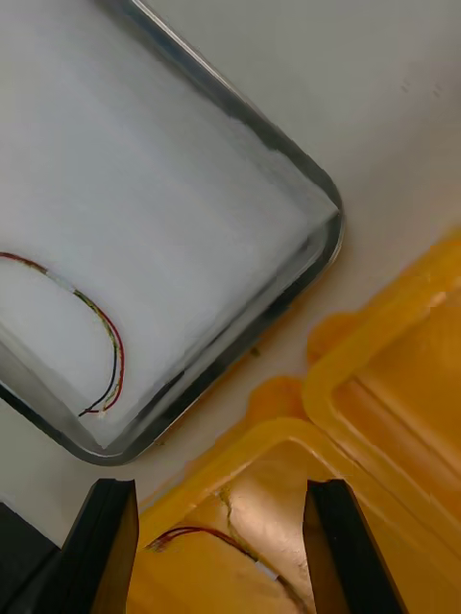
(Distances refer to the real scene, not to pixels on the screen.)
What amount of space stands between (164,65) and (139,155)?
2.06 inches

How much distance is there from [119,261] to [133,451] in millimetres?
135

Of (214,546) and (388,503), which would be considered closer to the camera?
(388,503)

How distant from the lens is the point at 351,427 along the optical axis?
199mm

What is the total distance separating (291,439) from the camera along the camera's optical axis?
207 millimetres

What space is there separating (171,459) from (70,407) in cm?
9.0

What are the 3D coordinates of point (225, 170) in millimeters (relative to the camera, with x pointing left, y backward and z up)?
(-2, -229, 83)

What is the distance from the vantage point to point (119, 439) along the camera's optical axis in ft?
0.920

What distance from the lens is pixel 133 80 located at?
222mm

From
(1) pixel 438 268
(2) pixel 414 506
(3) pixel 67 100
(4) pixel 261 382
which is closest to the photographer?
(1) pixel 438 268

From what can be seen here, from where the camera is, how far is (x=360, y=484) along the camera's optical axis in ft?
0.683

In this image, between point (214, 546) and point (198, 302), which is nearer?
point (198, 302)

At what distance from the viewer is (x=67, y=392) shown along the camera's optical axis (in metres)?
0.293

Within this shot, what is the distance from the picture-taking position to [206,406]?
28.6cm

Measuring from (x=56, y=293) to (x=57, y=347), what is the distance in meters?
0.043

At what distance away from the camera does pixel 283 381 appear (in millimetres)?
270

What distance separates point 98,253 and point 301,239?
13.5cm

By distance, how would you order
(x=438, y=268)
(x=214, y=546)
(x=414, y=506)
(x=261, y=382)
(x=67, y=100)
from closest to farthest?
(x=438, y=268) → (x=414, y=506) → (x=67, y=100) → (x=261, y=382) → (x=214, y=546)

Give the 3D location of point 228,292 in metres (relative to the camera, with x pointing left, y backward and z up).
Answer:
(-0.004, -0.251, 0.010)

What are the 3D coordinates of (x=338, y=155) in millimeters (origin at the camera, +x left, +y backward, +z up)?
(-69, -224, 90)

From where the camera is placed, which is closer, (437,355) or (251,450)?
(251,450)

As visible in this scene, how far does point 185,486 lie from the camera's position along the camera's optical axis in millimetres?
228

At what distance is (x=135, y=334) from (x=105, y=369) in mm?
40
